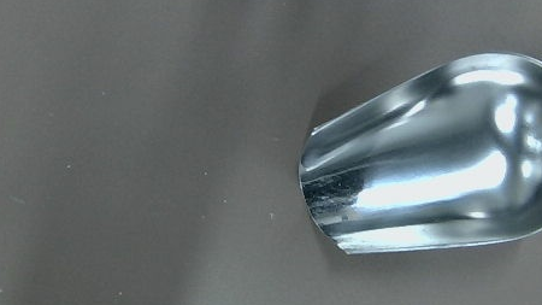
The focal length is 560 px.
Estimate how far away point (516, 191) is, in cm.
29.7
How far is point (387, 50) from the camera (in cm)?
32.2
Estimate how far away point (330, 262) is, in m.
0.316
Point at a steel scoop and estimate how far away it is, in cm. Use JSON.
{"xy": [471, 154], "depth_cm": 30.1}
